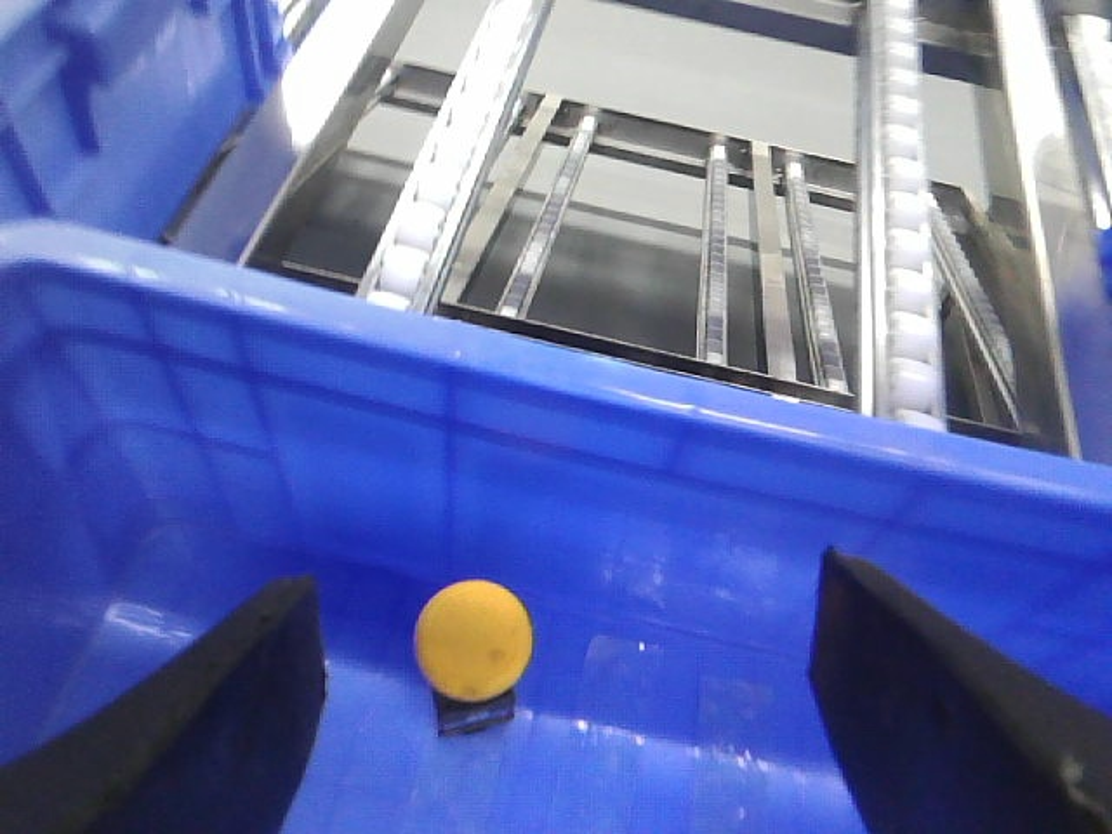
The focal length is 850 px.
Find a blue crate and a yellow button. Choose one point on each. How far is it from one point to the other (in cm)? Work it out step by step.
Blue crate: at (218, 430), depth ~ 29.8 cm
Yellow button: at (473, 635), depth ~ 28.1 cm
Offset in the image plane ~ 11.2 cm
Depth offset = 29.8 - 28.1 = 1.7 cm
Distance = sqrt(offset in the image plane**2 + depth offset**2) = sqrt(11.2**2 + 1.7**2) = 11.3 cm
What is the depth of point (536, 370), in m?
0.24
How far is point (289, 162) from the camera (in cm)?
48.9
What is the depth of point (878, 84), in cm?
66.9
